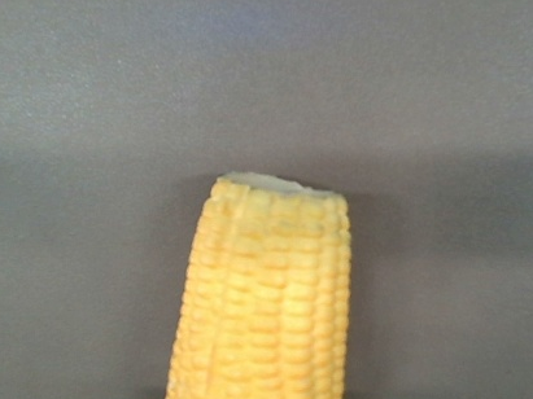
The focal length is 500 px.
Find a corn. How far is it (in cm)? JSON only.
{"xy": [265, 337], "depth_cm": 11.6}
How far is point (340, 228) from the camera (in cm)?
12.3
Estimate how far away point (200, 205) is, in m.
0.152
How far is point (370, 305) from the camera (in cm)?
15.7
